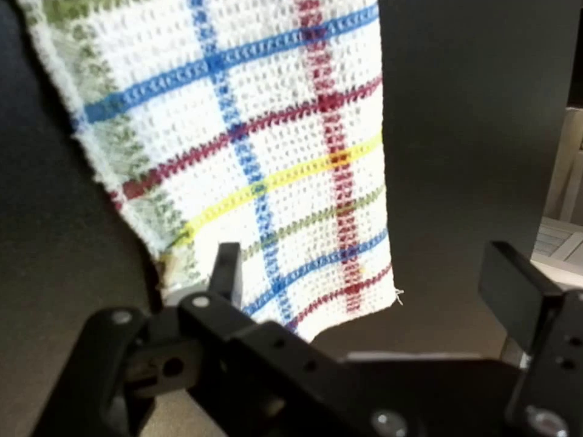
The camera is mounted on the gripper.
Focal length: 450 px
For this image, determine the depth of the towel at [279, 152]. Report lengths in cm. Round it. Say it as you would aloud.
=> nineteen centimetres
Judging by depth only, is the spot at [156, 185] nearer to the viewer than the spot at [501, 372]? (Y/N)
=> N
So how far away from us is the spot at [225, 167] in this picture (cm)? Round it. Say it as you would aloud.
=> eighteen centimetres
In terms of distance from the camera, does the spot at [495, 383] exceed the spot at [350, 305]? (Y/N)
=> N
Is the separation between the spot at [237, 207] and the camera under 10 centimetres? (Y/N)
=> N
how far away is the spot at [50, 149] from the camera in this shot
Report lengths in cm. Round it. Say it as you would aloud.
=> fourteen centimetres
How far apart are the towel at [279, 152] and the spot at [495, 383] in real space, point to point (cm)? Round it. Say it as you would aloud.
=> thirteen centimetres
